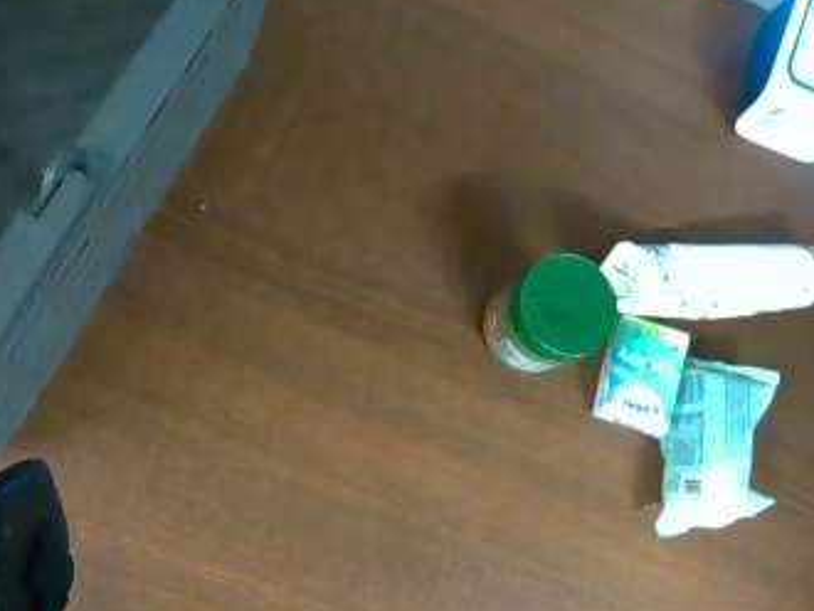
Question: What's the distance from the claw tips to the jar at 551,316?
Answer: 410 mm.

